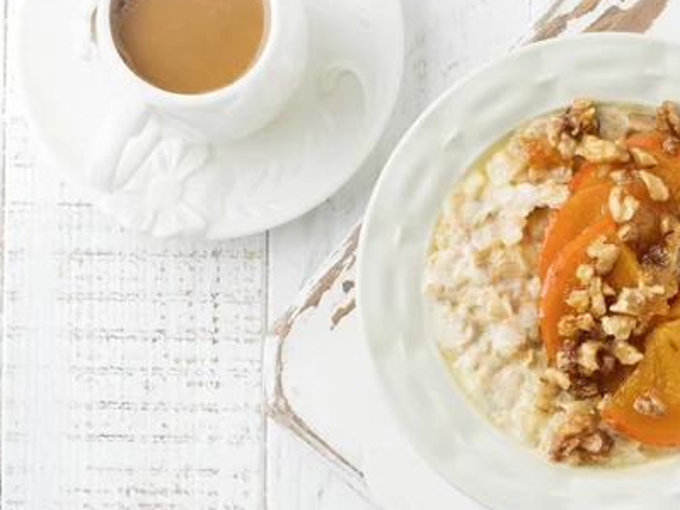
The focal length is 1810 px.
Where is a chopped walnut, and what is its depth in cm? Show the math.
Pixel: (578, 435)
Edges: (563, 411), (597, 461)
Size in the image = √((597 − 563)² + (461 − 411)²) = 60 px
True size ≈ 2.1 cm
Distance from the camera = focal length × true size / size in the image = 1810 × 2.1 / 60 = 63.4 cm
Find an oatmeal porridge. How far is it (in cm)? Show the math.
Pixel: (595, 287)
Edges: (534, 120), (656, 454)
Size in the image = √((656 − 534)² + (454 − 120)²) = 356 px
True size ≈ 12.6 cm
Distance from the camera = focal length × true size / size in the image = 1810 × 12.6 / 356 = 64.1 cm
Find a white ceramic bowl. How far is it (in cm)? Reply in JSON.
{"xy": [443, 396], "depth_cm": 65.4}
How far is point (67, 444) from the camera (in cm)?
75.5
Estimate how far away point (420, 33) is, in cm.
74.5
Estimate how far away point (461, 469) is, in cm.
64.8
